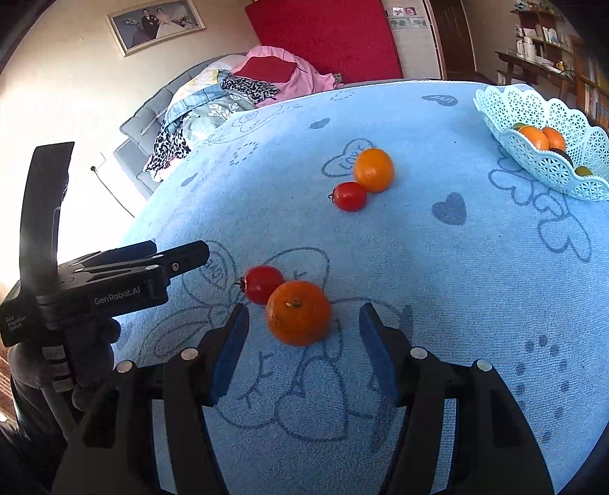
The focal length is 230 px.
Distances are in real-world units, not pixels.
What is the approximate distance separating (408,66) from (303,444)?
11.482ft

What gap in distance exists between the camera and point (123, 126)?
44.37 inches

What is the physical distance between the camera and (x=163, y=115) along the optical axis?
1.336 m

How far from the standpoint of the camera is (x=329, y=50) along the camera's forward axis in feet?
6.979

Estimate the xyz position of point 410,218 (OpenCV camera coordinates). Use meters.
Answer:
(0.084, -0.024, 0.167)

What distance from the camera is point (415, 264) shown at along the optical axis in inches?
5.68

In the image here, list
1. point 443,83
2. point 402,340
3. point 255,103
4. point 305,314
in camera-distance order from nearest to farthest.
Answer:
point 402,340 → point 305,314 → point 443,83 → point 255,103

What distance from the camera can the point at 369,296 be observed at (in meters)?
0.144

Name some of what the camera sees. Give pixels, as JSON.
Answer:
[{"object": "light-blue lace basket", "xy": [548, 167]}]

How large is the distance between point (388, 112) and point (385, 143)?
104mm

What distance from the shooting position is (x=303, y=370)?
128mm

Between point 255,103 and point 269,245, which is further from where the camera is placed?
point 255,103

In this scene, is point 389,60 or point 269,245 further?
point 389,60

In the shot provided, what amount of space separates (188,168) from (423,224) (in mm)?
419

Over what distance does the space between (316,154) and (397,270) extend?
0.186 m

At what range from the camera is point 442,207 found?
0.162 m

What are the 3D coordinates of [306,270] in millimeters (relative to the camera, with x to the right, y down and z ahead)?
(4, 15, 173)
